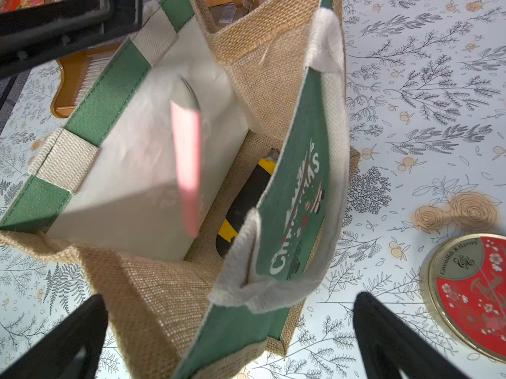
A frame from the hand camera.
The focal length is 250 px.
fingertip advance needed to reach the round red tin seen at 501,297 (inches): 3.5
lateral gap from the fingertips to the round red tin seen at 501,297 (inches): right: 9.4
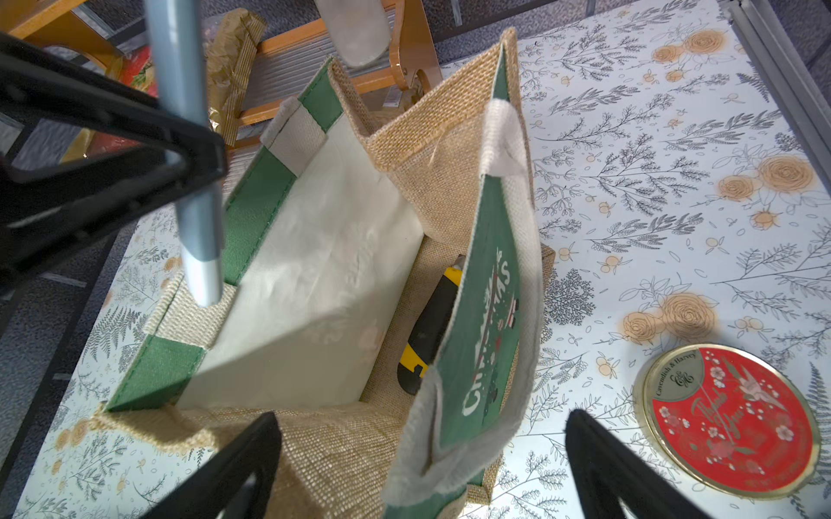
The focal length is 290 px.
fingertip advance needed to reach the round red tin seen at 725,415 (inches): 3.5
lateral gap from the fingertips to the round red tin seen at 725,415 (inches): right: 9.1
